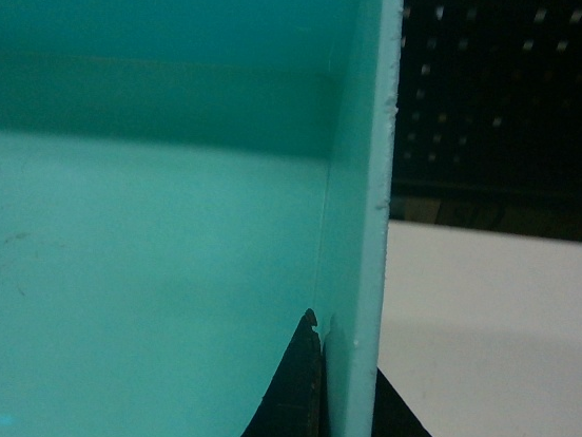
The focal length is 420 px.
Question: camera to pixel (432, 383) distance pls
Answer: approx. 0.286 metres

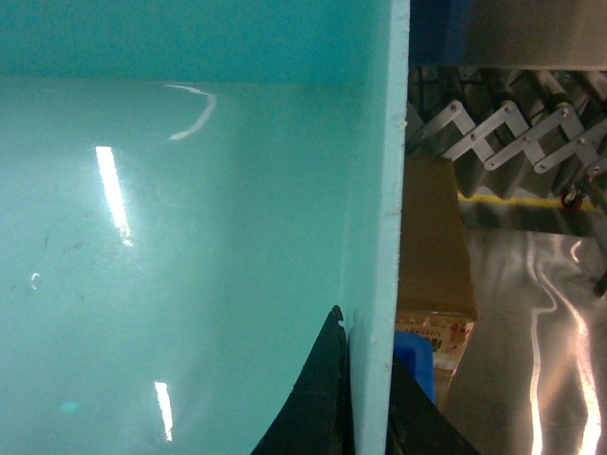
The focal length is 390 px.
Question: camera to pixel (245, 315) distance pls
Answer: approx. 0.165 metres

